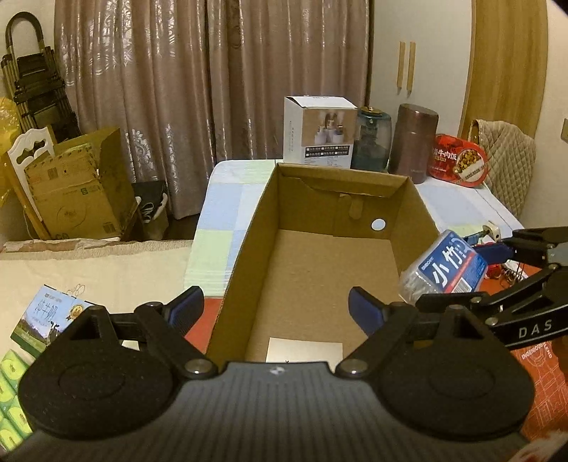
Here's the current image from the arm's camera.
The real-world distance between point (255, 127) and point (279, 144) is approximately 18.1 centimetres.
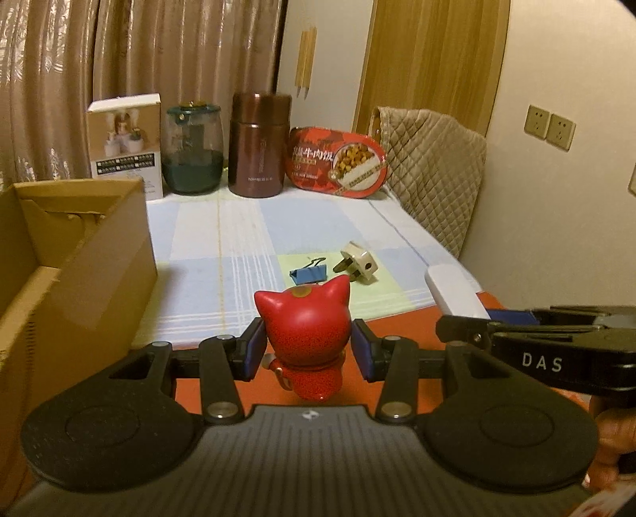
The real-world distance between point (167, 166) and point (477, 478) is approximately 56.6 centimetres.
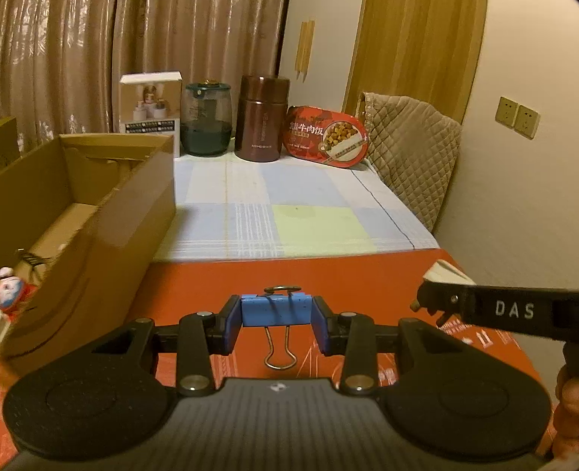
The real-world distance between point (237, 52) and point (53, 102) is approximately 108.9 centimetres.
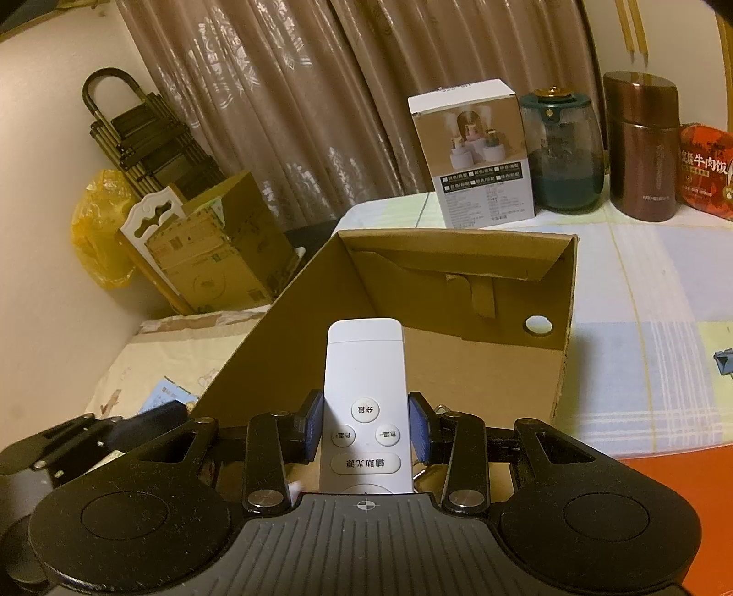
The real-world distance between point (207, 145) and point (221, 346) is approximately 118.7 centimetres.
